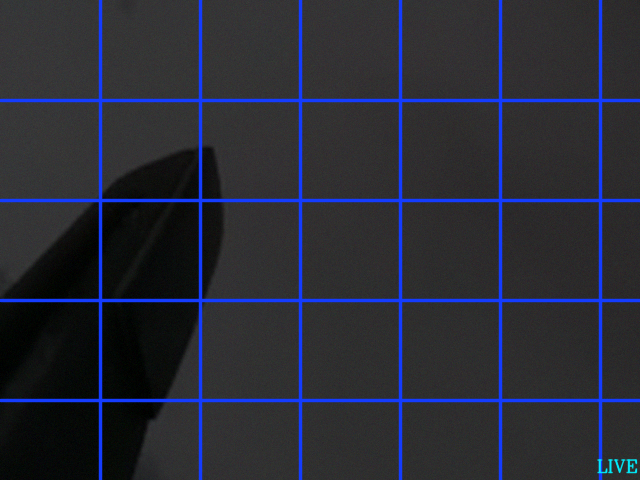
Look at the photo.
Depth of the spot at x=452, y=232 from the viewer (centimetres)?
31.1 centimeters.

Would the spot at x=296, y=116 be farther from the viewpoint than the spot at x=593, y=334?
Nope.

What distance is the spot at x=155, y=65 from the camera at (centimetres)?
27.9 centimeters.

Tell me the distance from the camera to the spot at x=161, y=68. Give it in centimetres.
27.7 centimeters.

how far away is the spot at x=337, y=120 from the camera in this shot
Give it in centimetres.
27.3 centimeters.

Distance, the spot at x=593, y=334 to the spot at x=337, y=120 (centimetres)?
13.0 centimeters.

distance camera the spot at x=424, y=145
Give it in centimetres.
27.1 centimeters.

